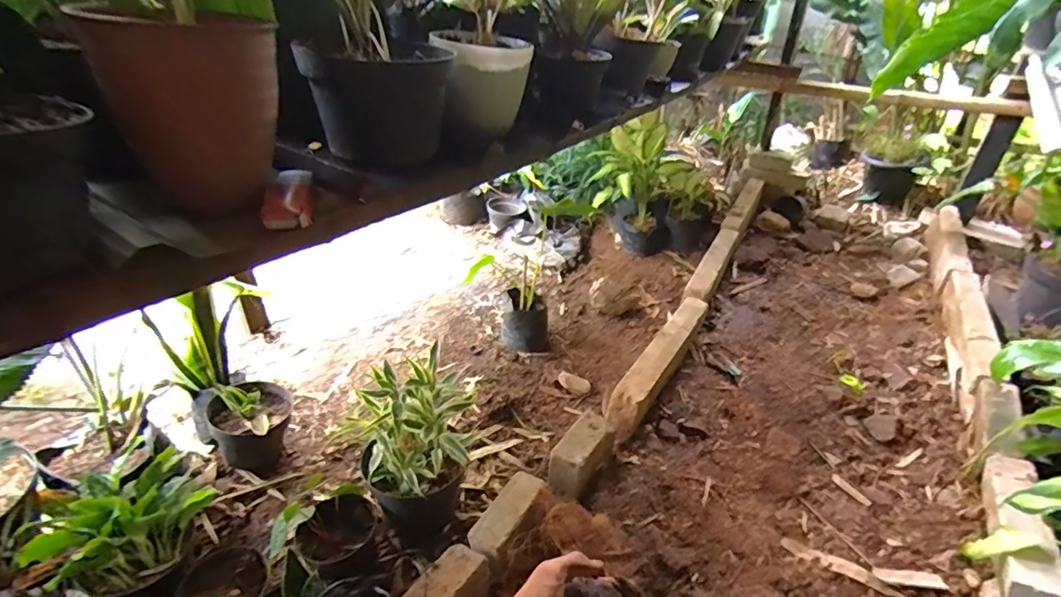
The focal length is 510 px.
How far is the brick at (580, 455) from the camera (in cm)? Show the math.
Endpoints: (603, 417), (553, 493)
True size: about 20.8 cm
Size in pixels = sqrt((603 - 553)^2 + (493 - 417)^2) = 91 px
Distance from the camera = focal length * true size / size in pixels = 510 * 20.8 / 91 = 116.6 cm
